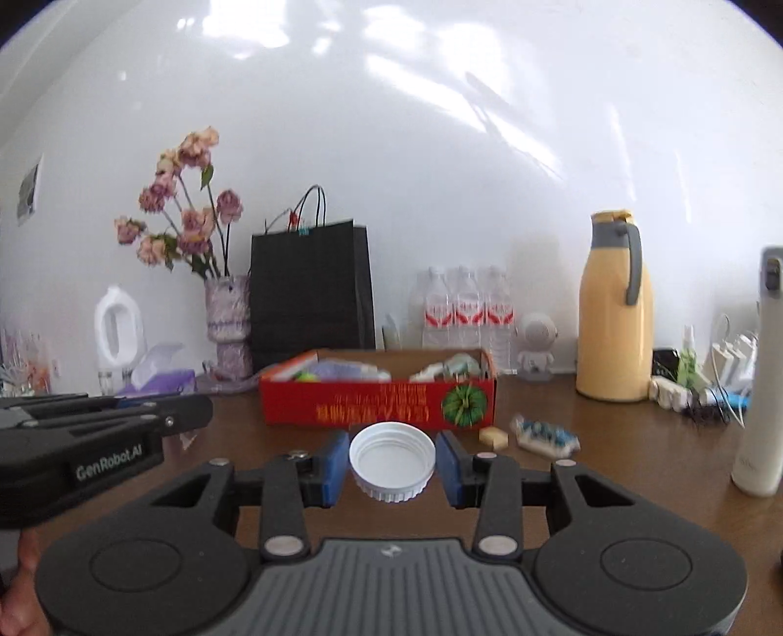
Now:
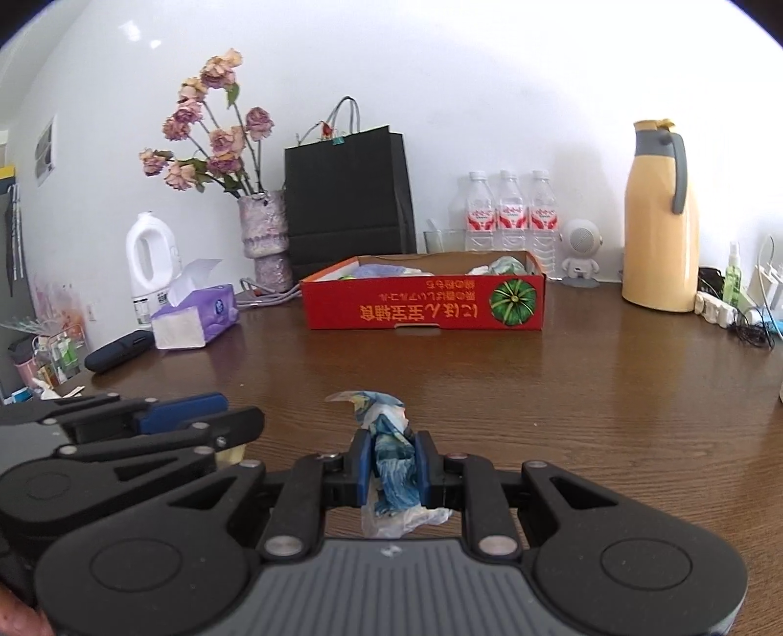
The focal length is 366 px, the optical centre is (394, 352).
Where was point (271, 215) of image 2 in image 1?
[236, 301]
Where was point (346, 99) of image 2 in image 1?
[314, 188]
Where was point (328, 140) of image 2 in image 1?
[294, 230]
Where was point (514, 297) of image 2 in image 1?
[465, 401]
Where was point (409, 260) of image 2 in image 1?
[367, 356]
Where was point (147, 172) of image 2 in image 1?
[120, 240]
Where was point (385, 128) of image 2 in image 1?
[350, 223]
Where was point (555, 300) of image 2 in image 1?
[509, 395]
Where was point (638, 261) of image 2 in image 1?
[592, 353]
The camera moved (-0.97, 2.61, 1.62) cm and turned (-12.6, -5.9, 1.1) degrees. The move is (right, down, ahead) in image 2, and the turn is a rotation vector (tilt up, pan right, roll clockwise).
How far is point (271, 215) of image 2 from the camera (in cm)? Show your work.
Same point in image 1: (236, 301)
Lens distortion: too large to triangulate
Depth by eye ≈ 72.8 cm
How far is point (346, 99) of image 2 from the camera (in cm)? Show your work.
Same point in image 1: (314, 188)
Lens distortion: too large to triangulate
Depth by eye ≈ 64.3 cm
